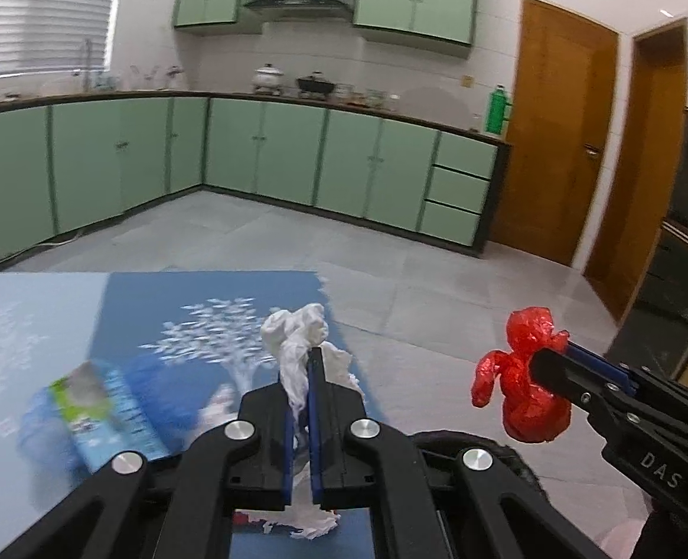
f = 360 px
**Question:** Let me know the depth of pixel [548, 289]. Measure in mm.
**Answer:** Around 2042 millimetres.

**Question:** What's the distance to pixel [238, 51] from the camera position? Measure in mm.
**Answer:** Around 2566 millimetres.

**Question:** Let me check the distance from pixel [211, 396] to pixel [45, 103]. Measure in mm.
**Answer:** Around 1707 millimetres.

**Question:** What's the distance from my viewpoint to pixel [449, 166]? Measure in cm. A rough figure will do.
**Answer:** Around 209 centimetres.

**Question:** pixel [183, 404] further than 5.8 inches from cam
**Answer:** Yes.

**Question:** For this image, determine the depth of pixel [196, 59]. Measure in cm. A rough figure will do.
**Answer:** Around 261 centimetres.

